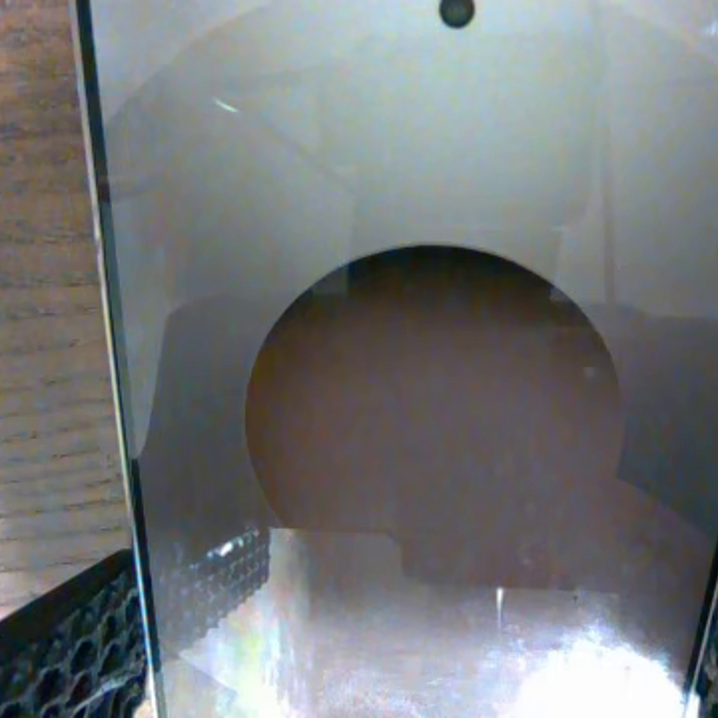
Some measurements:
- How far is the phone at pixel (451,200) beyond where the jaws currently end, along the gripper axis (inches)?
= 0.3
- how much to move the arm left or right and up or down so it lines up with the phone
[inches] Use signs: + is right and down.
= 0.2, -2.2
